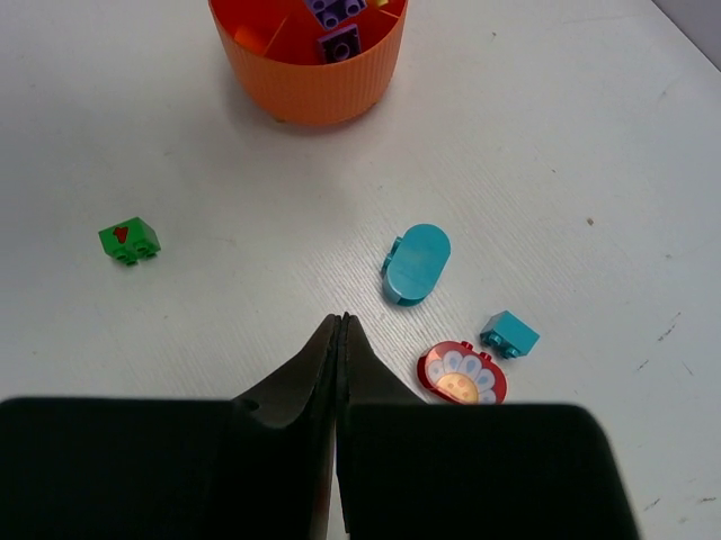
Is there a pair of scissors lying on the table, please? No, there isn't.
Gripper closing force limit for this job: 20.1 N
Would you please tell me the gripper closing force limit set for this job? 20.1 N
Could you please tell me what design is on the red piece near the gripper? A flower with pale petals
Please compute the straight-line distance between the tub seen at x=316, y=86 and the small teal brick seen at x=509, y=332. about 23.1 cm
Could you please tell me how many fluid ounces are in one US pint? 16 US fluid ounces
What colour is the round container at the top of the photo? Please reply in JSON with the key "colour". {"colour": "orange"}
